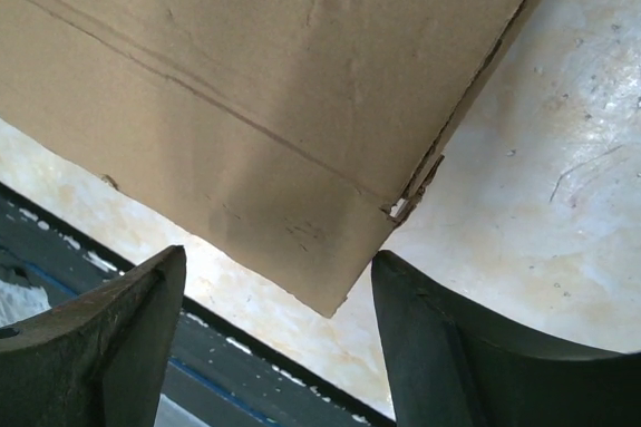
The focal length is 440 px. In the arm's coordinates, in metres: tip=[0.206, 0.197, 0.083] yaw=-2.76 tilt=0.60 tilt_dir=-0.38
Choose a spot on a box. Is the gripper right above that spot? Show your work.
Box: at (268, 84)
Where the gripper would land: (276, 255)
Gap right in the image ≈ -0.002 m
Gap up in the image ≈ 0.059 m
Image right, in the arm's axes = (cos(yaw), sin(yaw)) = (cos(-2.76), sin(-2.76)) = (-0.928, -0.372)
Image up, in the arm's axes = (-sin(yaw), cos(yaw)) = (0.372, -0.928)
Move = gap right × image right + gap up × image up = -0.002 × (-0.928, -0.372) + 0.059 × (0.372, -0.928) = (0.024, -0.054) m
Target = tip + move = (0.206, 0.197) + (0.024, -0.054) = (0.230, 0.143) m
Length of the move = √(0.024² + (-0.054)²) = 0.059 m
Lined up (within 0.02 m)? 0.059 ≥ 0.02, so no
